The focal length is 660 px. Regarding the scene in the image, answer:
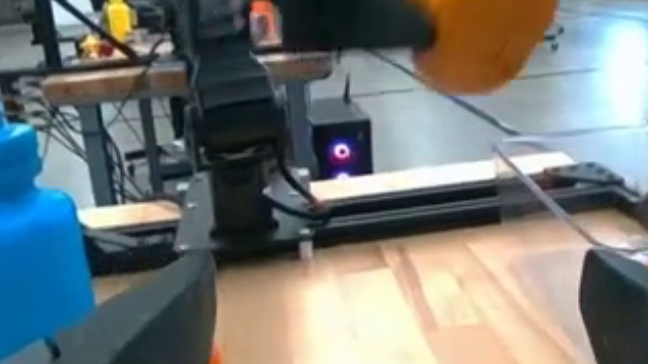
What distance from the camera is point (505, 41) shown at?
239mm

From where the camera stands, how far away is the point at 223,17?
0.57 m

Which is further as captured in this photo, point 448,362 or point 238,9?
point 238,9

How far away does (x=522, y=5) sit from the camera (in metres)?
0.22

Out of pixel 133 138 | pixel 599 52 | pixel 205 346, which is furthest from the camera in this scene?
pixel 599 52

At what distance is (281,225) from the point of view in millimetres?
623

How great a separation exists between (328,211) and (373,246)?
0.06 metres

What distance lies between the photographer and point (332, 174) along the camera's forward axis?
2602mm

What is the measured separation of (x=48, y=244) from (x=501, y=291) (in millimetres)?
329

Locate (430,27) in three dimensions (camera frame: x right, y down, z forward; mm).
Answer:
(38, -56, 236)

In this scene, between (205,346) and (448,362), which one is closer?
(205,346)

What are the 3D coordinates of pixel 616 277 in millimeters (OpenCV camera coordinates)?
(42, 14, 95)

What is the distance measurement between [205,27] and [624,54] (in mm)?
5337

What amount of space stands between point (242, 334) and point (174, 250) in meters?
0.14

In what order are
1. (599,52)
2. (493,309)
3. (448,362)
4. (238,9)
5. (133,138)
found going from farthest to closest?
(599,52)
(133,138)
(238,9)
(493,309)
(448,362)

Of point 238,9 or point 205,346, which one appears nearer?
point 205,346

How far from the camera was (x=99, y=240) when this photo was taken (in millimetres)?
606

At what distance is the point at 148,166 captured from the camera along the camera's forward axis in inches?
118.59

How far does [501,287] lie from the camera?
52.0cm

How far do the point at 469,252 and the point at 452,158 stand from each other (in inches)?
116.86

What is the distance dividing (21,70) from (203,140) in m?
1.51

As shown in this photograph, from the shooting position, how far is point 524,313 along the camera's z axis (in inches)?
18.93

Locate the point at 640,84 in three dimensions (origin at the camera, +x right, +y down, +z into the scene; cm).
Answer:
(216.0, -66.3, 441.5)
